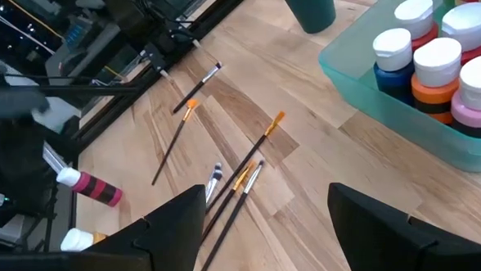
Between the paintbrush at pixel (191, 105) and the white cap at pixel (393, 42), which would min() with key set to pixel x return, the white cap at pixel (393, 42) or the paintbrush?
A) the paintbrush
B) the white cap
A) the paintbrush

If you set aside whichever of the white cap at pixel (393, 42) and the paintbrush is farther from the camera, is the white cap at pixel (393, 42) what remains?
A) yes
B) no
A) yes

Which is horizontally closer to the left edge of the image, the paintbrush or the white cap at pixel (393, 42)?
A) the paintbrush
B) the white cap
A) the paintbrush

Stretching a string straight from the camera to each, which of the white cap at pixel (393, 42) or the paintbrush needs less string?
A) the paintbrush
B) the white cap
B) the white cap

